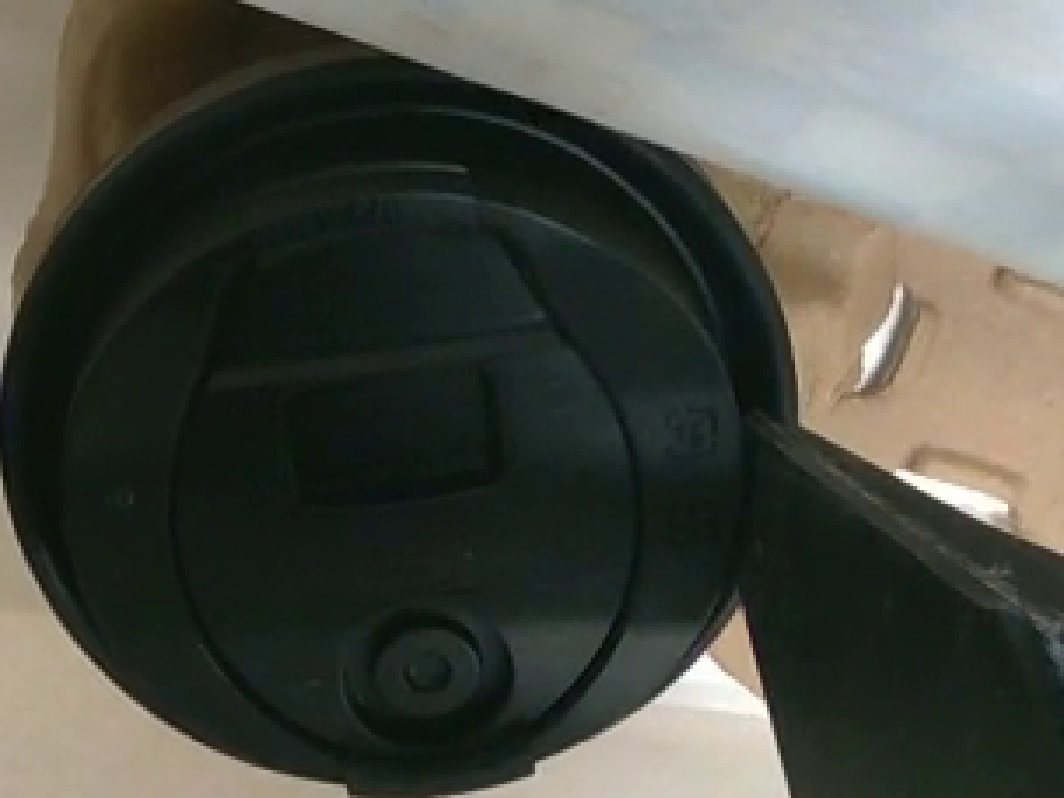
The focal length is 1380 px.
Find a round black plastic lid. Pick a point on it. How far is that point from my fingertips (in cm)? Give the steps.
Where the fingertips would meet: at (329, 442), depth: about 14.9 cm
Round black plastic lid: at (393, 355), depth: about 13.1 cm
Forward = object depth - fingertip depth = 13.1 - 14.9 = -1.8 cm
Right of the fingertips: about 0.7 cm
Down from the fingertips: about -1.0 cm
Total distance = sqrt(forward^2 + right^2 + down^2) = sqrt((-1.8)^2 + 0.7^2 + (-1.0)^2) = 2.2 cm
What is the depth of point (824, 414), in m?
0.248
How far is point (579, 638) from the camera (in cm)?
13.9
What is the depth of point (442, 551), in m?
0.136
